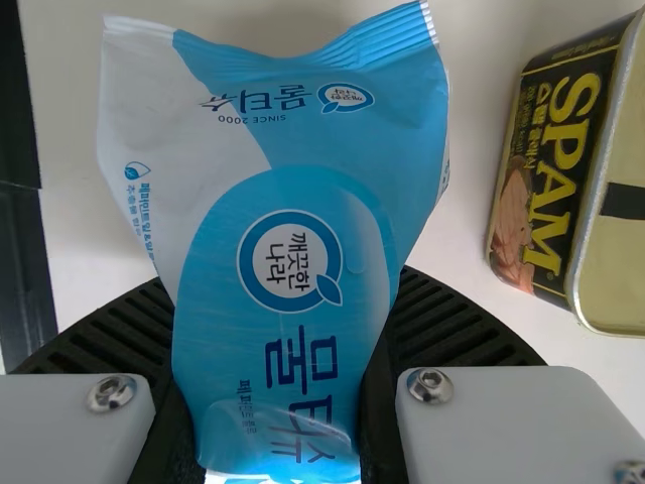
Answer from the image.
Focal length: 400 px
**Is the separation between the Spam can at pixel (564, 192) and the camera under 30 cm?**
yes

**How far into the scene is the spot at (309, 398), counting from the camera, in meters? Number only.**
0.073

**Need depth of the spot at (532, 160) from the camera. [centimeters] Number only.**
13.9

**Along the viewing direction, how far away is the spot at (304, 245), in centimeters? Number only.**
7.2

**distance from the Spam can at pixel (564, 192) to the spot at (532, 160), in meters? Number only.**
0.020

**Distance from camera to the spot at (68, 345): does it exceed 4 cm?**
yes

